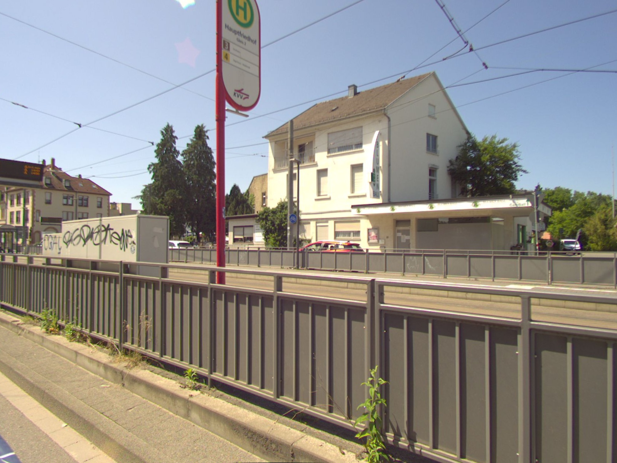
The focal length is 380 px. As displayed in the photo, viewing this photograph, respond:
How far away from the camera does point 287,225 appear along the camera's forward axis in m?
30.7

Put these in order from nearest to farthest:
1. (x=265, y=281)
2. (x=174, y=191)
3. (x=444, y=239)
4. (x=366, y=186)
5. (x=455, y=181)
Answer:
(x=265, y=281) → (x=444, y=239) → (x=366, y=186) → (x=455, y=181) → (x=174, y=191)

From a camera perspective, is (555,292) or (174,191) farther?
(174,191)

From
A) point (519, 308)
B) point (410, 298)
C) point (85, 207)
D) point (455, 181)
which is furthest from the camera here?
point (85, 207)

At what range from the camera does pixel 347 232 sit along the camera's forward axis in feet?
92.5

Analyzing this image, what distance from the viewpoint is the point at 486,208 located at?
67.6ft

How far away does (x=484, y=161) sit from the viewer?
29.4 meters

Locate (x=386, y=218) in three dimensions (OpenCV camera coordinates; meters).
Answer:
(5.19, -0.82, 26.24)

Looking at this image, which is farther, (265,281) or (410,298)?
(265,281)

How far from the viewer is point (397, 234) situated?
85.5ft

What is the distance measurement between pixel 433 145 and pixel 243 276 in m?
24.4

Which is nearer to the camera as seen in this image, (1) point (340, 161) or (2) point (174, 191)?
(1) point (340, 161)

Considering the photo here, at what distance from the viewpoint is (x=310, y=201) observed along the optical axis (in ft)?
98.3

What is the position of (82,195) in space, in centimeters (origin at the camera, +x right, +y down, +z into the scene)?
(-4604, -720, 7517)

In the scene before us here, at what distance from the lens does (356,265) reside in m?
15.0

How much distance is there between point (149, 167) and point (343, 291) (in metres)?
42.5

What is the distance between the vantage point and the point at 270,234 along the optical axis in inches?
1252

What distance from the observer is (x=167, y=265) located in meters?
3.91

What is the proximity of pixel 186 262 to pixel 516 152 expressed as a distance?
32.7m

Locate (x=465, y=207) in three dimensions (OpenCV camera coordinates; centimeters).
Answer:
(834, -123, 2121)

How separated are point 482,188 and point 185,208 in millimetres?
33173

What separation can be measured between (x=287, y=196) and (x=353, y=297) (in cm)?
2158

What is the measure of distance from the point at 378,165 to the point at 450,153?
8.56m
